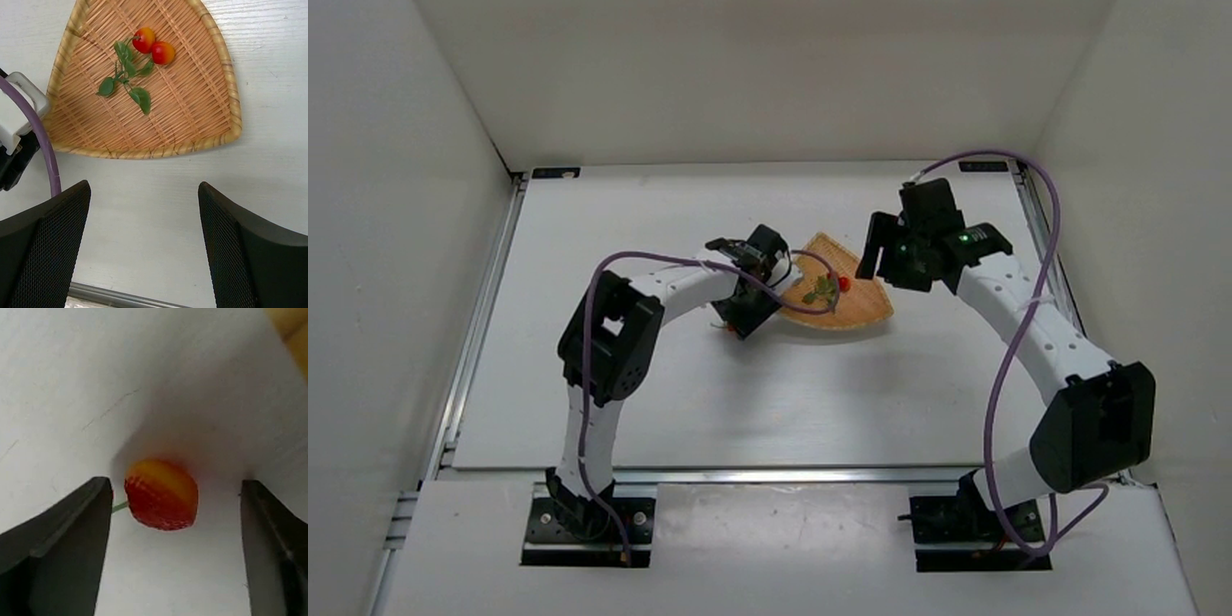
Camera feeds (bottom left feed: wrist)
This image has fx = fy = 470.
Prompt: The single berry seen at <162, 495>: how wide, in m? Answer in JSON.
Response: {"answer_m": 0.022}

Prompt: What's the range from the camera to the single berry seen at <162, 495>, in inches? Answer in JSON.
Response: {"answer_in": 5.5}

